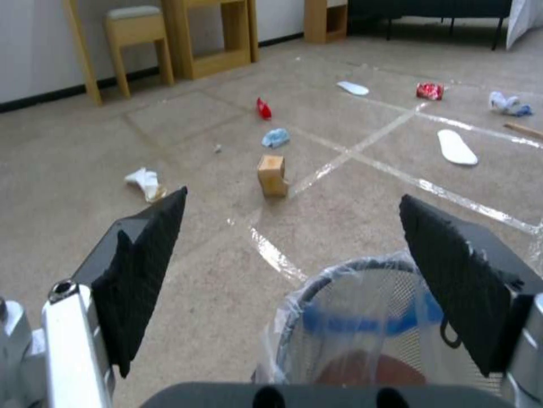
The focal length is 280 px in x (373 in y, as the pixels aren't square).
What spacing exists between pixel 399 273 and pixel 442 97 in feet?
5.255

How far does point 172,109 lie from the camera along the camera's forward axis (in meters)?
1.719

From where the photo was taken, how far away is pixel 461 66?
2.024 meters

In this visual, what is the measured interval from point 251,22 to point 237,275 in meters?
2.205

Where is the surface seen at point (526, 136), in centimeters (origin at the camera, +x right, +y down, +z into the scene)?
(107.1, -21.3, 114.9)

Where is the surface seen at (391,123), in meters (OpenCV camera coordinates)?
(0.584, -0.290, 1.332)

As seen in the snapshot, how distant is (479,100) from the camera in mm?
1494

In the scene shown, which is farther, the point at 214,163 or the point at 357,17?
the point at 357,17

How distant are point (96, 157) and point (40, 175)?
0.720ft

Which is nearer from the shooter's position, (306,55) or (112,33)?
(112,33)

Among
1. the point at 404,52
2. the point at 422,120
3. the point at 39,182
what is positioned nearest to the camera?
the point at 39,182

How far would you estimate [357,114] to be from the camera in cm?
144.9

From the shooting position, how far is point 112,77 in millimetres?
2232

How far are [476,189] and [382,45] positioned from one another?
2230 mm

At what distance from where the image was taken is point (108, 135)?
1.469 meters

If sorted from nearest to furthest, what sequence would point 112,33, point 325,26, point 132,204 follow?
point 132,204, point 112,33, point 325,26

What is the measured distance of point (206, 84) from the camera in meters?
2.103

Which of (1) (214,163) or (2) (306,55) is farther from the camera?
(2) (306,55)

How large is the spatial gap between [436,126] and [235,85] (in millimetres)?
1323

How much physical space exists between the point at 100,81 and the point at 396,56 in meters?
2.467

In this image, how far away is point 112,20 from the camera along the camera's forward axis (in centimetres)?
174.1

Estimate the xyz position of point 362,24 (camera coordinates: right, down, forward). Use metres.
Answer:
(1.140, -1.681, 3.429)

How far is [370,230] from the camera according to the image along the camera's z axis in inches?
31.05
